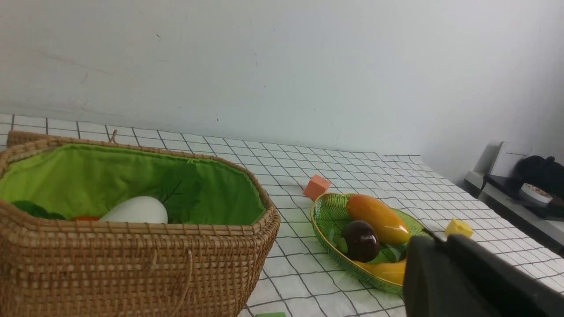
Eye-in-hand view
Q1. Work out how far point column 155, row 129 is from the camera's viewpoint. Use millimeters.
A1. about 824 millimetres

Q2. What's the z-distance of point column 364, row 16 from the camera in millimeters?
A2. about 880 millimetres

Q3. hey which is further back, point column 165, row 32 or point column 273, row 101
A3. point column 273, row 101

Q4. Could you check which is nearer to the camera, point column 81, row 257 or point column 265, row 226?
A4. point column 81, row 257

Q5. Estimate the camera's range to point column 88, row 169. Use millimeters.
A5. about 437 millimetres

Q6. what's the real distance point column 273, row 101 to point column 81, row 257
Use millimeters.
A6. about 645 millimetres

